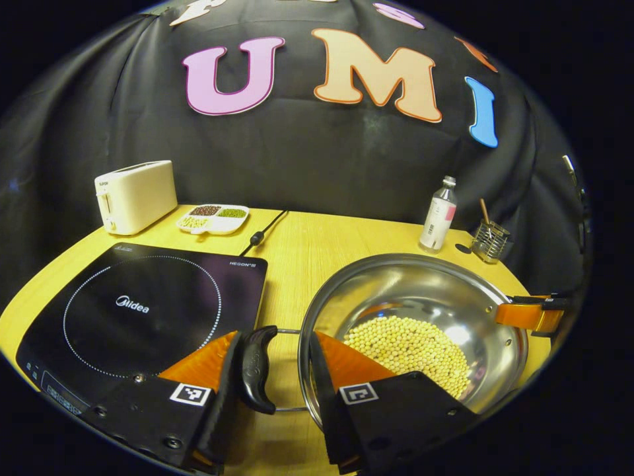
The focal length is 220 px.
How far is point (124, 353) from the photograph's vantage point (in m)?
0.09

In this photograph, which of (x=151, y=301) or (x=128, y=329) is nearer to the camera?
(x=128, y=329)

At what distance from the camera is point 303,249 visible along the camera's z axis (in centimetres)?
39.8

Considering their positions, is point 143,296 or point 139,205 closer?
point 143,296

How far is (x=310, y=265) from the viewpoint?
1.147 feet

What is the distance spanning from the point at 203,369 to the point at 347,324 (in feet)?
0.55

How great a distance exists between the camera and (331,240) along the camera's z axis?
450 mm

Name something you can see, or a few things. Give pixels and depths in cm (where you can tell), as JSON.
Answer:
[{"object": "dotted ring", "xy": [144, 311]}, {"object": "wide shiny stainless-steel pot", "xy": [415, 290], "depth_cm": 24.8}, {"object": "cream two-slot toaster", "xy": [136, 196], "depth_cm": 32.8}]

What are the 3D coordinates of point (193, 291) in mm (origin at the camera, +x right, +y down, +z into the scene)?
(-128, 65, 189)

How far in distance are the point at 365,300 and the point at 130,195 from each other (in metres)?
0.49

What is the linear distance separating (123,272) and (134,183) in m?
0.27

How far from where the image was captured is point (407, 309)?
24.3cm

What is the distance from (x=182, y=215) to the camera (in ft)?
1.56

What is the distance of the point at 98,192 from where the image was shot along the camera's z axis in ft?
0.86

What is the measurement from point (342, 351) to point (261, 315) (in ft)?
0.48

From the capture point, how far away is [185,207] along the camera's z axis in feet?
1.73

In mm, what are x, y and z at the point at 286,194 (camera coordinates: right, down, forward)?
(-80, -138, 565)
